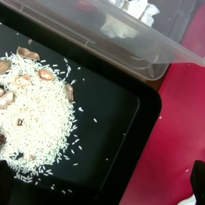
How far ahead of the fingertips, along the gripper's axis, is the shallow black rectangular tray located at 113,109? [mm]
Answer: 159
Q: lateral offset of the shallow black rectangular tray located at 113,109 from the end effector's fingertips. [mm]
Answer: right by 16
